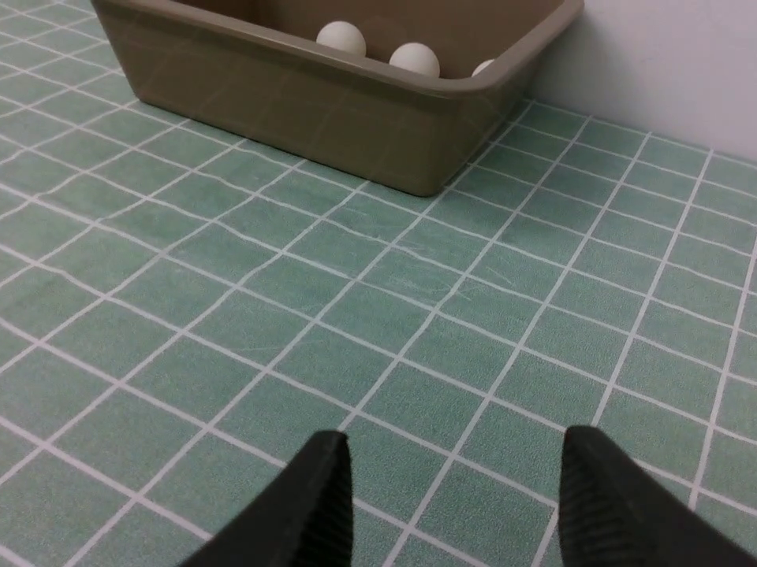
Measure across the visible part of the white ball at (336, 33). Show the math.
True span ≈ 3.6 cm
Endpoints: (321, 29), (365, 42)
Apparent span = sqrt((365 - 321)^2 + (42 - 29)^2) = 46 px
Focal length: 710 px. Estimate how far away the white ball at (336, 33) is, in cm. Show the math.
Distance from the camera = focal length * true span / apparent span = 710 * 3.6 / 46 = 55.6 cm
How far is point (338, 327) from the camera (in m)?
0.36
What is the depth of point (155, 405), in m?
0.31
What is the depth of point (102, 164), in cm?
45.2
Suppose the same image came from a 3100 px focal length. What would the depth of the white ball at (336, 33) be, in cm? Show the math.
Distance from the camera = focal length * true span / apparent span = 3100 * 3.6 / 46 = 242.6 cm
